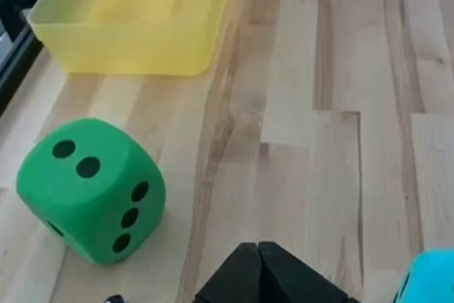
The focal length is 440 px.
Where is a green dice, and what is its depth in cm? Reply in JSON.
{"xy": [89, 179], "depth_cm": 28.9}
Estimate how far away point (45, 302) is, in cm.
32.6
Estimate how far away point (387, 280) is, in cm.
30.6
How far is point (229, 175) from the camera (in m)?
0.375
